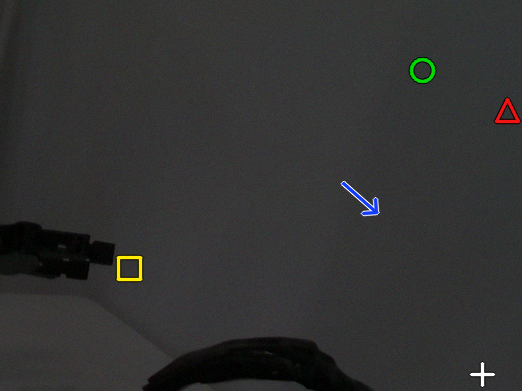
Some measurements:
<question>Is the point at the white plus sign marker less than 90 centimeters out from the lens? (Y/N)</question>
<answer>Y.</answer>
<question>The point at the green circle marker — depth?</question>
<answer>41.3 centimeters.</answer>
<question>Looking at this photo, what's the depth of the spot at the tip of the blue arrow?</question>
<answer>42.9 centimeters.</answer>
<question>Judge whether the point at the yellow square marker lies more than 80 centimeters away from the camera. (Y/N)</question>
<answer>N.</answer>
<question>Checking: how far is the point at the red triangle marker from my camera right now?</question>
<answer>37.4 centimeters.</answer>
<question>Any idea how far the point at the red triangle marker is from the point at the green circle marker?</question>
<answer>7.6 centimeters.</answer>
